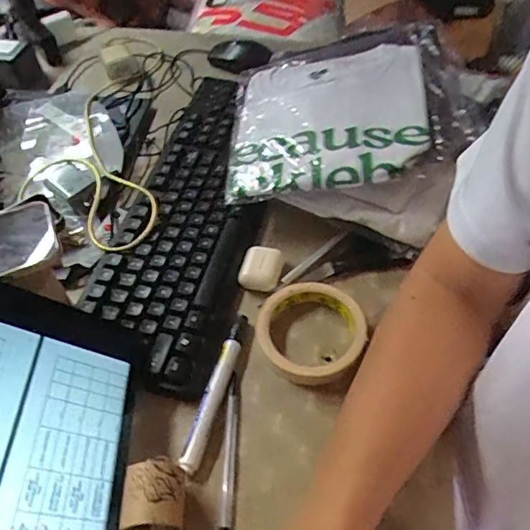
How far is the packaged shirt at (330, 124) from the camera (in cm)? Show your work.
Edge pixels: (232, 137), (463, 137)
Physical size parallel to the image plane ≈ 25.7 cm
Size in the image = 463 − 232 = 231 px
Focal length ≈ 480 px
Depth = focal length × physical size ÷ size in the image = 480 × 25.7 ÷ 231 = 53.4 cm
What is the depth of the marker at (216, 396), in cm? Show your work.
Edge pixels: (246, 316), (186, 474)
Physical size parallel to the image plane ≈ 14.1 cm
Size in the image = √((246 − 186)² + (474 − 316)²) = 169 px
Depth = focal length × physical size ÷ size in the image = 480 × 14.1 ÷ 169 = 40.0 cm
